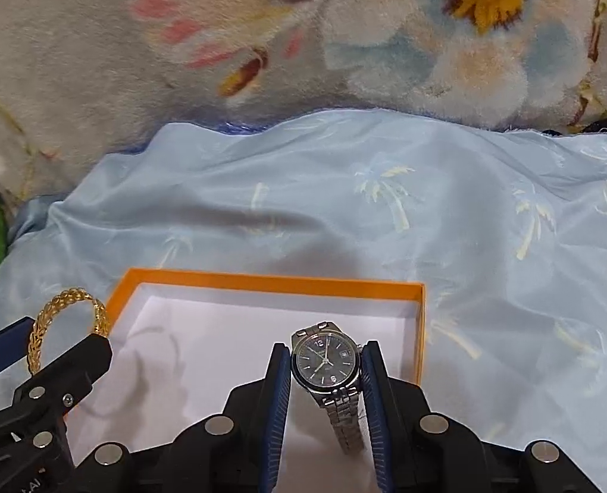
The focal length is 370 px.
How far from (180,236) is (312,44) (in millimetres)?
181

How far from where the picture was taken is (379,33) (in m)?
0.234

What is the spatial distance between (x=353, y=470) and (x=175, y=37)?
0.317 meters

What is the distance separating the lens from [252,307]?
236 millimetres

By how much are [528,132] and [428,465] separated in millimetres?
296

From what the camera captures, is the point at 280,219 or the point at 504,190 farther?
the point at 280,219

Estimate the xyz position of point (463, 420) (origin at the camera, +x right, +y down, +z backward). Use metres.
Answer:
(0.078, 0.085, -0.154)

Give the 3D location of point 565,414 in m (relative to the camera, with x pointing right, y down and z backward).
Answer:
(0.129, 0.082, -0.134)

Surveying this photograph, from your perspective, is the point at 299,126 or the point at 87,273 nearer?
the point at 299,126

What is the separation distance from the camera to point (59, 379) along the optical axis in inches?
4.28

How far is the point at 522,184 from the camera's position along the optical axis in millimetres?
201

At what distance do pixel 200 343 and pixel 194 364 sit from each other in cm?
1.5

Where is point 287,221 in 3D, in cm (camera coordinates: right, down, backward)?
(-1.1, -1.6, -23.9)

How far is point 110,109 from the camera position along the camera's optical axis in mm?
310

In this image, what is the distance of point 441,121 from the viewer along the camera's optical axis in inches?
9.41

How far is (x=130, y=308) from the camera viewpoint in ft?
0.814

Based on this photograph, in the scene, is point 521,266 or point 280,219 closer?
point 521,266

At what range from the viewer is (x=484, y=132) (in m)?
0.240

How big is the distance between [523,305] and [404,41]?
0.200m

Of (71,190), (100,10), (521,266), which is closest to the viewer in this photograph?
(521,266)

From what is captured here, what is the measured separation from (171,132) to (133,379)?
0.648ft

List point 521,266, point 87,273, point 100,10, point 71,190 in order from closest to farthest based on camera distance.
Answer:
point 521,266 < point 100,10 < point 87,273 < point 71,190

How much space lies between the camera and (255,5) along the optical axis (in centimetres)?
22.5
